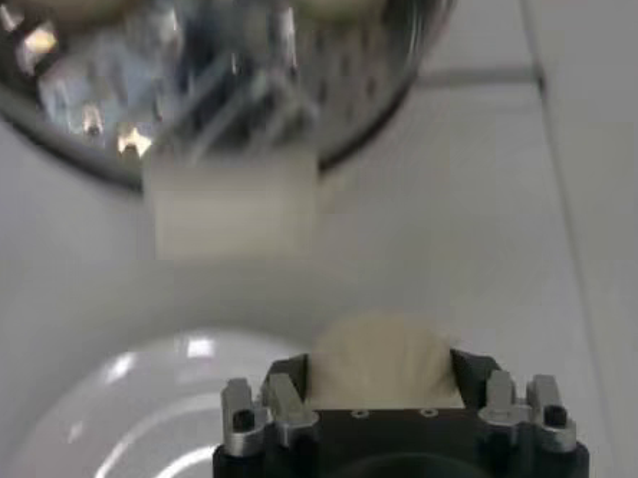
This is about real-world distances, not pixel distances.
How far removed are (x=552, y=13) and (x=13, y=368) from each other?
591 mm

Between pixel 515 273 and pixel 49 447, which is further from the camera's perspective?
pixel 515 273

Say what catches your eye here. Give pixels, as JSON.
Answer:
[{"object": "baozi", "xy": [382, 362]}]

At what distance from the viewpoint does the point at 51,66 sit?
0.965 feet

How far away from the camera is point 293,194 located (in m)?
0.244

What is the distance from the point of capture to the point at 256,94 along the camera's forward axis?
306mm

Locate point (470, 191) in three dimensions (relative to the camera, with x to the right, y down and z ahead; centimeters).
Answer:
(15.3, -4.8, 46.6)

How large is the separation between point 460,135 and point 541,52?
132 mm

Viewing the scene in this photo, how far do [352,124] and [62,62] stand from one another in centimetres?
17.5

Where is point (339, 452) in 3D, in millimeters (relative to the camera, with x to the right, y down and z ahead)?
(6, 64, 140)

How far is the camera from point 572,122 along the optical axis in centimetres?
45.3

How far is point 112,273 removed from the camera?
418mm

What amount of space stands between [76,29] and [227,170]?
151mm

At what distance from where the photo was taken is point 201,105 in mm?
301

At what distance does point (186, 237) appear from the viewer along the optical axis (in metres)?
0.238

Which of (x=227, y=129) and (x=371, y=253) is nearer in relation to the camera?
(x=227, y=129)

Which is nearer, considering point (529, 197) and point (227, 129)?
point (227, 129)

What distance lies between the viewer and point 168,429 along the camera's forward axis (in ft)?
1.266
